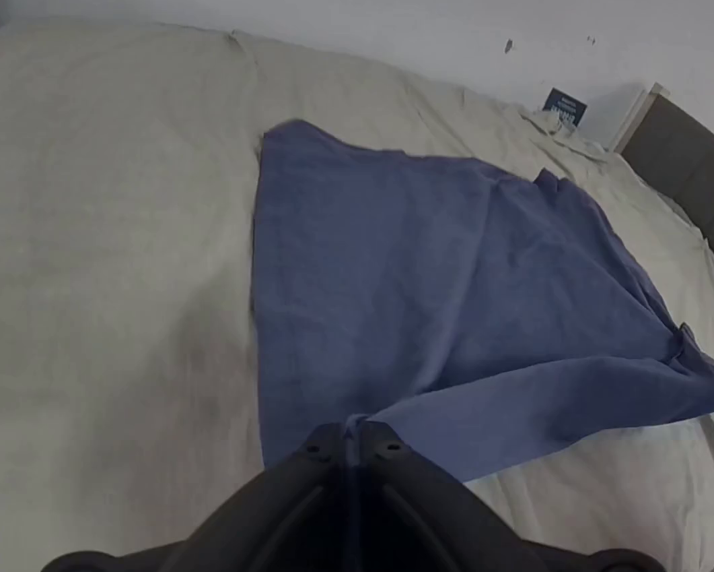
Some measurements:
How far do you reckon point x=666, y=228 is from point x=134, y=269?
A: 1078 millimeters B: 691 millimeters
Answer:
A
How far does the camera sit from point x=666, y=228?
A: 467 millimeters B: 1218 millimeters C: 754 millimeters D: 1966 millimeters
Answer:
C
Farther one, point x=406, y=334 or point x=441, y=4?
A: point x=406, y=334 B: point x=441, y=4
Answer:
B
